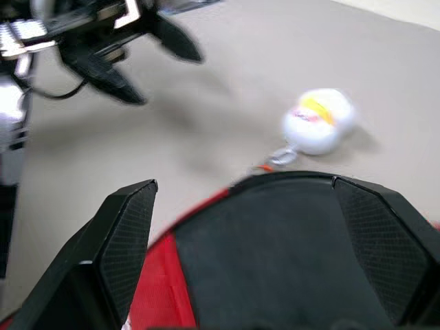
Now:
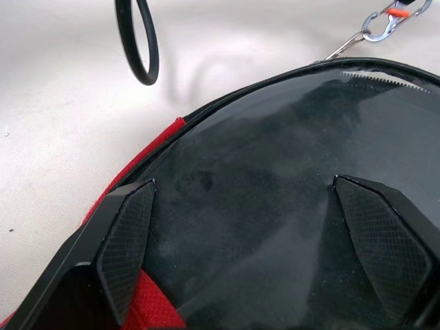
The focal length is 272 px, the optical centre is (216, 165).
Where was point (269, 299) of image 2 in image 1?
[229, 317]
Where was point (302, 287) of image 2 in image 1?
[250, 320]
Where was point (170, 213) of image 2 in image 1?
[197, 253]
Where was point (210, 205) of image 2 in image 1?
[219, 256]
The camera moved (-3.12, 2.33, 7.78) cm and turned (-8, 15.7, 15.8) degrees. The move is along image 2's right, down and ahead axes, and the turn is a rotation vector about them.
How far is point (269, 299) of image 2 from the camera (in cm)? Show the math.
Same point in image 1: (229, 317)
Lens distortion: small
Corrected for the turn = (229, 317) rotated by (8, -15.7, -15.8) degrees = (190, 273)
Parallax in x = 190 - 269 = -79 px
Pixels from centre = 190 - 216 = -26 px
Depth = (focal length * move right - pixels from centre * move ahead) / parallax = (272 * (-3.12) - (-26) * 7.78) / (-79) = (-848.64 - (-202.28)) / (-79) = -646.36 / (-79) = 8.2 cm
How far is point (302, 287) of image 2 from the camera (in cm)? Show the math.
Same point in image 1: (250, 320)
Lens distortion: small
Corrected for the turn = (250, 320) rotated by (8, -15.7, -15.8) degrees = (209, 268)
Parallax in x = 209 - 302 = -93 px
Pixels from centre = 209 - 216 = -7 px
Depth = (focal length * move right - pixels from centre * move ahead) / parallax = (272 * (-3.12) - (-7) * 7.78) / (-93) = (-848.64 - (-54.46)) / (-93) = -794.18 / (-93) = 8.5 cm
